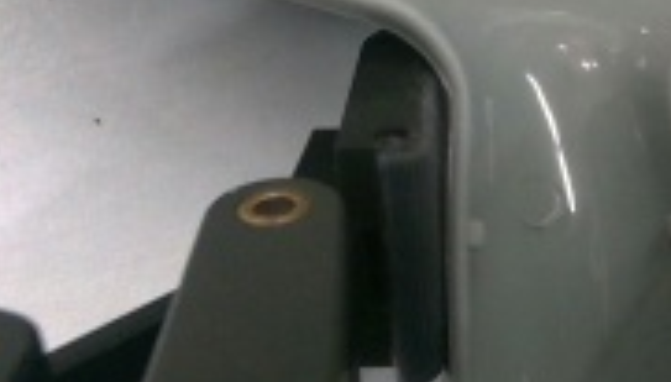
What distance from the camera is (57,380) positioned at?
76 mm

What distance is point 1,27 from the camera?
121mm

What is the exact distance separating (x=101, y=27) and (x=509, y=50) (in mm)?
59

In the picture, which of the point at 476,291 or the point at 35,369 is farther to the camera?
the point at 476,291

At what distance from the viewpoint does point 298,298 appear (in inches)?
2.71

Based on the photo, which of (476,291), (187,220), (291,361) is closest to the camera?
(291,361)

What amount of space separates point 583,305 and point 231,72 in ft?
0.206

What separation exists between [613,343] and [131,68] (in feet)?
0.252

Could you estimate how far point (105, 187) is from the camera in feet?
0.388

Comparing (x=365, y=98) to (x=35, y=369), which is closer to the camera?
(x=35, y=369)

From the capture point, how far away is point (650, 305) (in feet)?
0.275

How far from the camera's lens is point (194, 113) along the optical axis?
12.1cm

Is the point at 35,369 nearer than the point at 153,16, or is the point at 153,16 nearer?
the point at 35,369

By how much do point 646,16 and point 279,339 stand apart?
66mm

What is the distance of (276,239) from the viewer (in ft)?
0.251

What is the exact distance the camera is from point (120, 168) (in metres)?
0.119

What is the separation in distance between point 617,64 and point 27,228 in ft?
0.263

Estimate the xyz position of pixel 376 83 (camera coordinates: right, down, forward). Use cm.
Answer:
(0.5, -1.2, 9.3)

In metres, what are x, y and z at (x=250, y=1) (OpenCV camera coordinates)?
(-0.012, -0.028, 0.124)

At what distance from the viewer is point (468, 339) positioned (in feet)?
0.285

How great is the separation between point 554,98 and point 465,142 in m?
0.013

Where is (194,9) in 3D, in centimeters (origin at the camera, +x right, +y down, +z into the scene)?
(-2.0, -2.7, 12.3)

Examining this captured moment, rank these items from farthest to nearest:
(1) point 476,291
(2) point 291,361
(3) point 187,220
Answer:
(3) point 187,220
(1) point 476,291
(2) point 291,361
